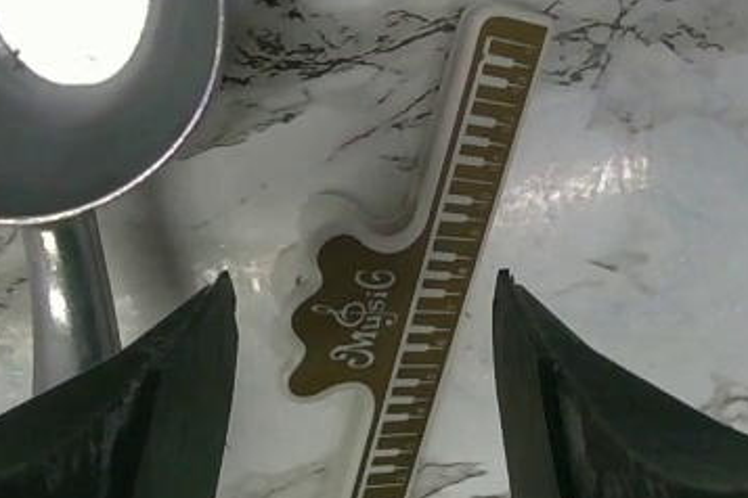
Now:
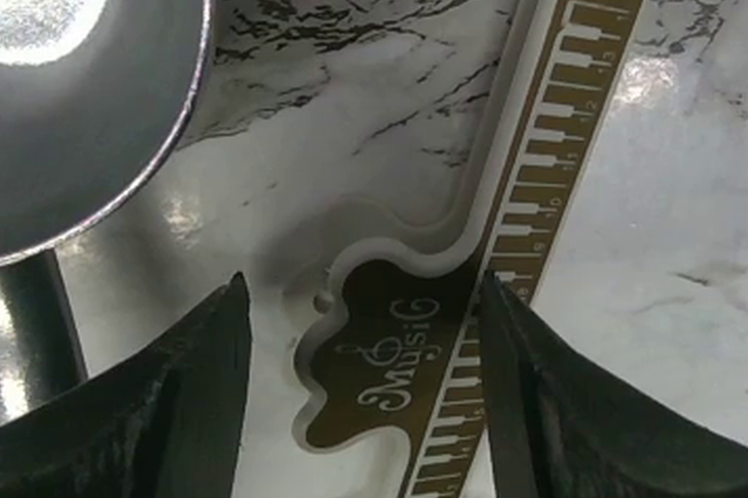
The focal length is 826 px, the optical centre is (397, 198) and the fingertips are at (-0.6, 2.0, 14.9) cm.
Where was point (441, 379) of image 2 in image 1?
[398, 343]
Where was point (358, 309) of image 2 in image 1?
[329, 275]
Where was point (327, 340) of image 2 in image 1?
[305, 300]
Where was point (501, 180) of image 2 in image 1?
[441, 176]
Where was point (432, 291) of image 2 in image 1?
[389, 265]
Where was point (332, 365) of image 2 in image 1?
[309, 322]
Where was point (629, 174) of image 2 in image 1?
[546, 177]
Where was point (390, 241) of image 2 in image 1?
[355, 223]
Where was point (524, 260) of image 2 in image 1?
[463, 244]
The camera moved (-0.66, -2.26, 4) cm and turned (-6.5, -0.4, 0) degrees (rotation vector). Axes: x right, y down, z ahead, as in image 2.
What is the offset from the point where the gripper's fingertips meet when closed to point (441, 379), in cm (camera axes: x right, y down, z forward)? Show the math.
Same point in image 1: (398, 343)
Lens distortion: small
Corrected for the turn = (398, 343) rotated by (6.5, 0.4, 0) degrees = (404, 248)
Shift in y = 248 - 379 = -131 px
Pixels from centre = 248 - 198 = 50 px
Depth = (focal length × move down - pixels from centre × move ahead) / shift = (826 × (-2.26) - 50 × 4) / (-131) = (-1866.76 - 200) / (-131) = -2066.76 / (-131) = 15.8 cm
Right of the camera = (x - centre x) × depth / focal length = (441 - 397) × 15.8 / 826 = 0.8 cm
Down from the camera = (y - centre y) × depth / focal length = (379 - 198) × 15.8 / 826 = 3.5 cm
Offset = (right, down, depth) - fingertips = (0.8, 3.5, 15.8) - (-0.6, 2.0, 14.9) = (1.4, 1.5, 0.9) cm
Would closing now pinch that exact spot? maybe
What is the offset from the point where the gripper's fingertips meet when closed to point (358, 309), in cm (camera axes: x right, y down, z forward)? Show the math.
Same point in image 1: (329, 275)
Lens distortion: small
Corrected for the turn = (329, 275) rotated by (6.5, 0.4, 0) degrees = (335, 181)
Shift in y = 181 - 309 = -128 px
Pixels from centre = 181 - 198 = -17 px
Depth = (focal length × move down - pixels from centre × move ahead) / shift = (826 × (-2.26) - (-17) × 4) / (-128) = (-1866.76 - (-68)) / (-128) = -1798.76 / (-128) = 14.1 cm
Right of the camera = (x - centre x) × depth / focal length = (358 - 397) × 14.1 / 826 = -0.7 cm
Down from the camera = (y - centre y) × depth / focal length = (309 - 198) × 14.1 / 826 = 1.9 cm
Offset = (right, down, depth) - fingertips = (-0.7, 1.9, 14.1) - (-0.6, 2.0, 14.9) = (-0.1, -0.1, -0.8) cm
Would closing now pinch that exact spot? yes
